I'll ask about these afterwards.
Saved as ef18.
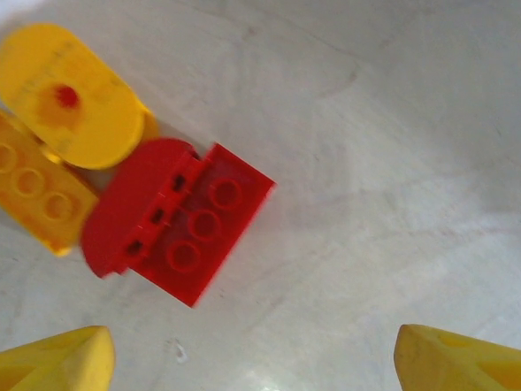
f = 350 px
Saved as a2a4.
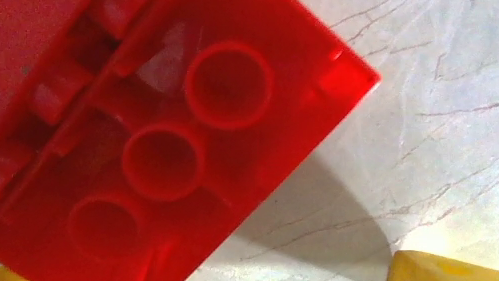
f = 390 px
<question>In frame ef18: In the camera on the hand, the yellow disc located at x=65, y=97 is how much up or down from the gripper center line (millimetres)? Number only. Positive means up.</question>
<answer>+54</answer>
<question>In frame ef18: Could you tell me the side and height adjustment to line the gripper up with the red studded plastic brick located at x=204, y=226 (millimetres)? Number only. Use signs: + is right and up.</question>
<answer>[-20, +3]</answer>
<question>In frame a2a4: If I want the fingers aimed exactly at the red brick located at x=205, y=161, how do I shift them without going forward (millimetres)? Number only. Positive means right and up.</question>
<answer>[-5, +40]</answer>
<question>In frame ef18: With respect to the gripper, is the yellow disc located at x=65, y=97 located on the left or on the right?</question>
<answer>left</answer>
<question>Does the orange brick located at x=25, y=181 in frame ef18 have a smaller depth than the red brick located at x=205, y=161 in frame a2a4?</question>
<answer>no</answer>
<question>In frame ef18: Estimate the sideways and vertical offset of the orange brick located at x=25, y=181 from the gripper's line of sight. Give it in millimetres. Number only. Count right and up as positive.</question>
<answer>[-99, +19]</answer>
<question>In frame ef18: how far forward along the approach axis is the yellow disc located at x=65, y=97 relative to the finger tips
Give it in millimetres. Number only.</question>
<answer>71</answer>
